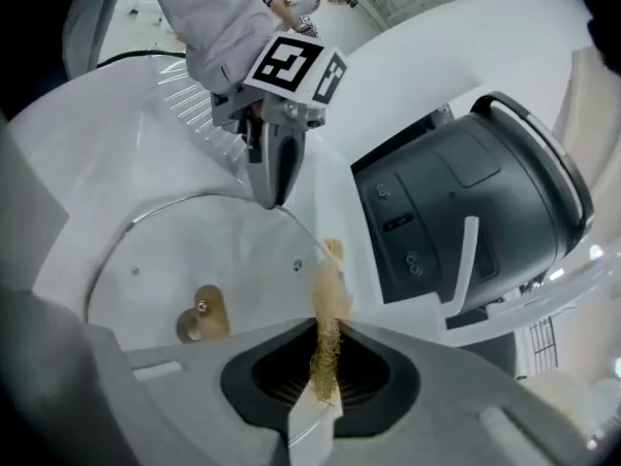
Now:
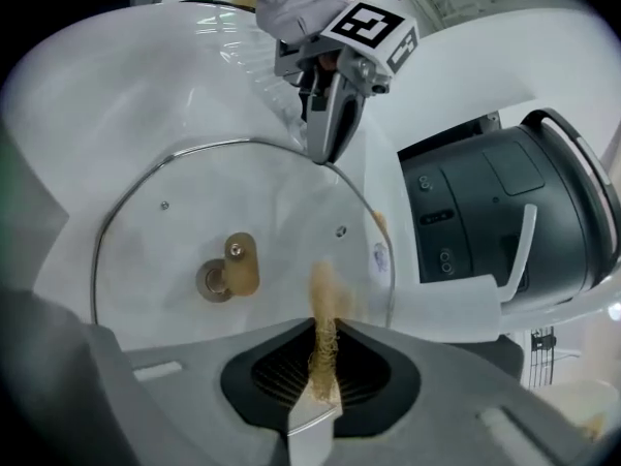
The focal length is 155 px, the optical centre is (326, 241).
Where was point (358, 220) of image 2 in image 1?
[311, 254]
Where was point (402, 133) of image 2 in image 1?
[353, 146]
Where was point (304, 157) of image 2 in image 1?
[254, 203]
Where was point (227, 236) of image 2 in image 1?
[196, 288]
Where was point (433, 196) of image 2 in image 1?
[391, 202]
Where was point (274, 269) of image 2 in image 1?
[246, 308]
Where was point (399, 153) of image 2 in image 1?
[352, 166]
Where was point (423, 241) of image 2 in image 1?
[388, 247]
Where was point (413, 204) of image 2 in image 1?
[374, 213]
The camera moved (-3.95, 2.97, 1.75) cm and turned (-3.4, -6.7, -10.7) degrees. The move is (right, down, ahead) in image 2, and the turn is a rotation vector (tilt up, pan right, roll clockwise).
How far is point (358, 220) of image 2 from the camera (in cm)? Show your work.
In image 1: (311, 254)
Lens distortion: small
With the camera's turn undone = (311, 254) rotated by (3.4, 6.7, 10.7) degrees = (328, 243)
Parallax in x = 328 − 358 = -30 px
Pixels from centre = 328 − 326 = 2 px
Depth = (focal length × move right − pixels from centre × move ahead) / parallax = (155 × (-3.95) − 2 × 1.75) / (-30) = (-612.25 − 3.5) / (-30) = -615.75 / (-30) = 20.5 cm
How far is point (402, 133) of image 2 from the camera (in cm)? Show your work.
In image 1: (353, 146)
Lens distortion: too large to triangulate
Depth ≈ 38.0 cm
